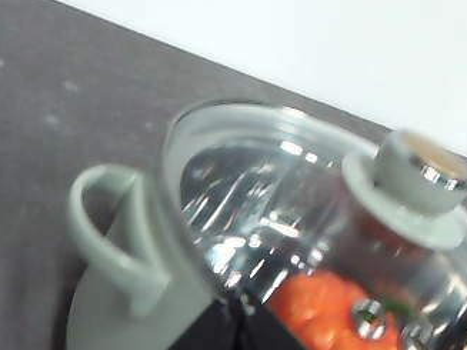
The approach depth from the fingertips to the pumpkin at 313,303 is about 17.2 centimeters.
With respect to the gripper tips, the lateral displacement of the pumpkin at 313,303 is 3.9 centimeters right.
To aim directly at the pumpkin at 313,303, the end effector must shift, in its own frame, down.
